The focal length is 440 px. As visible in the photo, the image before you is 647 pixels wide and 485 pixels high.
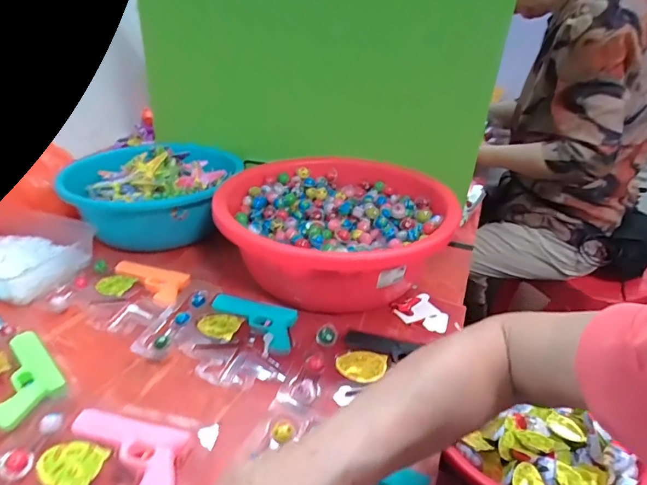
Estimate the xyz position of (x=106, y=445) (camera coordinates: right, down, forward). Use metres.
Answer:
(-0.186, 0.174, 0.373)

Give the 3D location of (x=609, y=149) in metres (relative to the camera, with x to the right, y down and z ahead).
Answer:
(0.528, -0.171, 0.806)

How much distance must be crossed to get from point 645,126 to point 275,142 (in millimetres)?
747

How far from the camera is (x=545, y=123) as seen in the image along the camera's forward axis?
3.037 ft

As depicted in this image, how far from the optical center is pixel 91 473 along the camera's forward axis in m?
0.35

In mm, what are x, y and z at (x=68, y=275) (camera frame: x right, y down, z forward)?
(-362, 47, 618)

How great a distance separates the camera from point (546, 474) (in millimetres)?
584

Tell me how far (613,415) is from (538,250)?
79.8 cm

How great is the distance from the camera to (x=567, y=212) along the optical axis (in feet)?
3.10

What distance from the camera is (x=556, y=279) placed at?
3.293 ft

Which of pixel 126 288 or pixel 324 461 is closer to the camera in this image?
pixel 324 461

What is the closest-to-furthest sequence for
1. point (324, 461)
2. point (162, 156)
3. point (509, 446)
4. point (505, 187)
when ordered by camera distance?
point (324, 461) → point (509, 446) → point (162, 156) → point (505, 187)

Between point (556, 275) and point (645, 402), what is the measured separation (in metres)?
0.85

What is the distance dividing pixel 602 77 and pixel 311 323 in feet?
2.21

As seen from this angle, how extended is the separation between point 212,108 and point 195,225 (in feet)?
0.94

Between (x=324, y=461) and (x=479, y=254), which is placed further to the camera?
(x=479, y=254)

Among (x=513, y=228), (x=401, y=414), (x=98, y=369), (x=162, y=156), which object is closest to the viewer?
(x=401, y=414)

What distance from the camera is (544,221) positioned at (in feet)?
3.16

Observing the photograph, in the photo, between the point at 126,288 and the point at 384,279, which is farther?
the point at 126,288

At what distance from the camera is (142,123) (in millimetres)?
1142

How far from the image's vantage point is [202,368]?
46.0 cm

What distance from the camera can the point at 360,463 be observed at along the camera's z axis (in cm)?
23.1

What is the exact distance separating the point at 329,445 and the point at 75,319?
41.6cm
